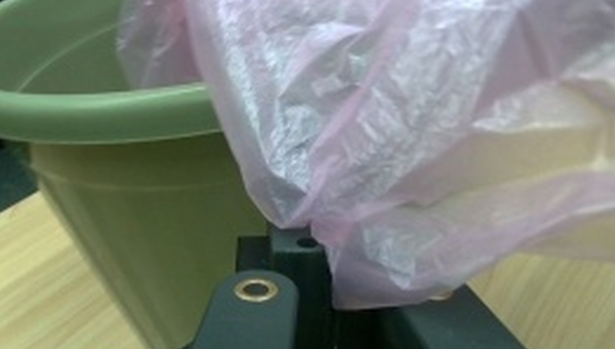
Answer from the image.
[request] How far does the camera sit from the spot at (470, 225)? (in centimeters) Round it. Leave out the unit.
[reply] 8
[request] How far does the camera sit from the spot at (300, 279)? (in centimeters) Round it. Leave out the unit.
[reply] 8
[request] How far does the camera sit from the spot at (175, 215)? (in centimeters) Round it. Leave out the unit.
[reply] 15
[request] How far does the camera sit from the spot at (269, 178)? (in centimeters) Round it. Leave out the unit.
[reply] 9
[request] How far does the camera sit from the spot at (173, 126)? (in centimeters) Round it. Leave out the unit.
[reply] 12
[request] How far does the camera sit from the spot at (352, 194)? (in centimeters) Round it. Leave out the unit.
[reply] 8
